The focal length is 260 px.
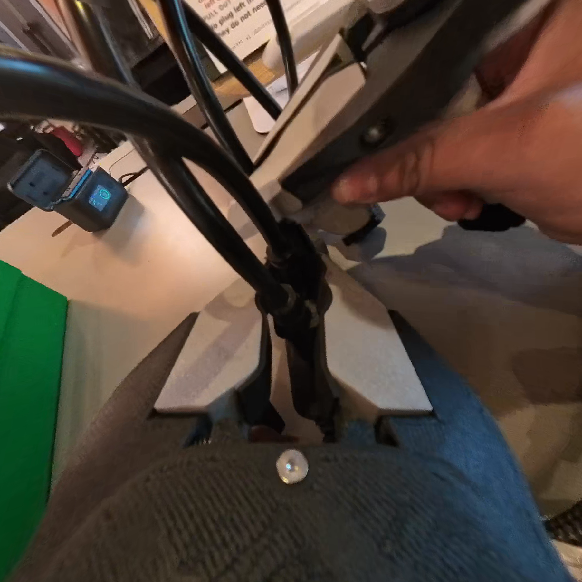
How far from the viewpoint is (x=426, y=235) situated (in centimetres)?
18.1

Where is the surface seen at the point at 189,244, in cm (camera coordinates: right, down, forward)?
(-10.8, -5.1, 27.7)

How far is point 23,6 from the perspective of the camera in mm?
1022

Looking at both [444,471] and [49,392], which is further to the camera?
[49,392]

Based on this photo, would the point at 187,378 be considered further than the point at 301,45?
No

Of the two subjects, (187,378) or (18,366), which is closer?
(187,378)

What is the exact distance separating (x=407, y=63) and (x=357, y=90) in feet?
0.06

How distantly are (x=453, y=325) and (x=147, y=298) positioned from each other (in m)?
0.26

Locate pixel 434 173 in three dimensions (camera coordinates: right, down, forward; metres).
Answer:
(0.049, -0.040, 0.086)

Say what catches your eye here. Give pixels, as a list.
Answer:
- black power cord (187, 149)

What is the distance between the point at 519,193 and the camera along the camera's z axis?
0.269ft

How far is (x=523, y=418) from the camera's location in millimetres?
120

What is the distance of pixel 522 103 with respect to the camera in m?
0.07

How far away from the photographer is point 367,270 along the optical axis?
0.18 metres

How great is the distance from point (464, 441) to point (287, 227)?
0.10m

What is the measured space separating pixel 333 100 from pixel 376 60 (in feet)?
0.05

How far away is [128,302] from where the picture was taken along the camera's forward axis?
268mm

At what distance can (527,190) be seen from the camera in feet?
0.26
